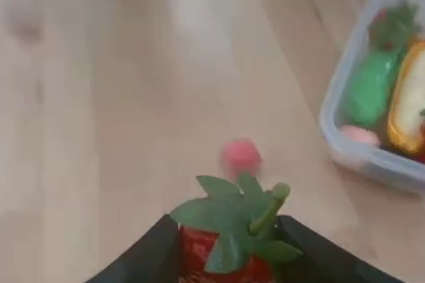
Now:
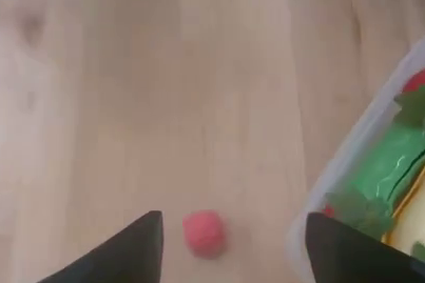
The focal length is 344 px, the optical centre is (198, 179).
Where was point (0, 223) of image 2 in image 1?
[29, 197]
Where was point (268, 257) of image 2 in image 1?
[297, 172]
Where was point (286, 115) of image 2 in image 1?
[280, 70]
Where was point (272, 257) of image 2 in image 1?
[300, 171]
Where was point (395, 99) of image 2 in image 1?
[368, 30]
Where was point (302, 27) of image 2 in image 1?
[275, 14]
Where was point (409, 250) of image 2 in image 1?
[409, 128]
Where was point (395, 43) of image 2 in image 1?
[346, 17]
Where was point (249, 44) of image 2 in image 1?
[237, 28]
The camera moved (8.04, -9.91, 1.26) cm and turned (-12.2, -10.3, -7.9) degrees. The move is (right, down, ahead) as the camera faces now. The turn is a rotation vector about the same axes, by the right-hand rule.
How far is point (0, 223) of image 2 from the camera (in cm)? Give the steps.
Match in image 1: (29, 197)
Lens distortion: small
With the camera's turn undone = (29, 197) rotated by (12.2, 10.3, 7.9) degrees = (102, 106)
Disparity in y = 106 - 223 = -117 px
Pixels from centre = 106 - 179 = -73 px
Depth = (focal length * move down - pixels from centre * move ahead) / disparity = (344 * (-9.91) - (-73) * 1.26) / (-117) = (-3409.04 - (-91.98)) / (-117) = -3317.06 / (-117) = 28.4 cm
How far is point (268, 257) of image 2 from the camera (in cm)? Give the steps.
Match in image 1: (297, 172)
Lens distortion: small
With the camera's turn undone = (297, 172) rotated by (12.2, 10.3, 7.9) degrees = (377, 114)
Disparity in y = 114 - 257 = -143 px
Pixels from centre = 114 - 179 = -65 px
Depth = (focal length * move down - pixels from centre * move ahead) / disparity = (344 * (-9.91) - (-65) * 1.26) / (-143) = (-3409.04 - (-81.9)) / (-143) = -3327.14 / (-143) = 23.3 cm
